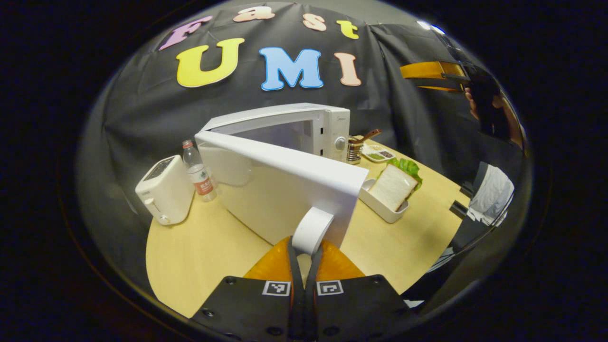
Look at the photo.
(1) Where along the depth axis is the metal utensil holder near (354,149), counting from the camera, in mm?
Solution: about 597 millimeters
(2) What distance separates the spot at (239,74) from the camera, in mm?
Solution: about 525 millimeters
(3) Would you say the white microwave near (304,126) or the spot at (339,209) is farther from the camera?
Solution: the white microwave near (304,126)
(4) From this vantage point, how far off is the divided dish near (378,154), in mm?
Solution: about 701 millimeters
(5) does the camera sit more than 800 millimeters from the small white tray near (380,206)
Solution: no
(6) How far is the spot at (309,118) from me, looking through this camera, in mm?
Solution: about 421 millimeters
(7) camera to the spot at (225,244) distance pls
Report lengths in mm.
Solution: about 310 millimeters
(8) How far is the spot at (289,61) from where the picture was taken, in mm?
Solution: about 598 millimeters
